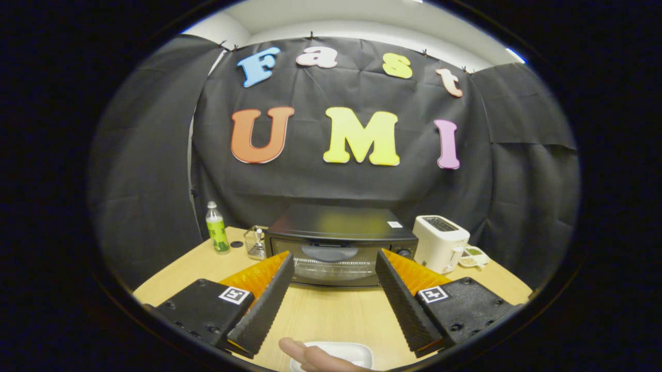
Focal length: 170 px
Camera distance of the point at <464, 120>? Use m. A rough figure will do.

Around 0.70 meters.

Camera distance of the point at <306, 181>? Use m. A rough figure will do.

Around 0.73 meters.

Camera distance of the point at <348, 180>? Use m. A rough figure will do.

Around 0.73 meters.

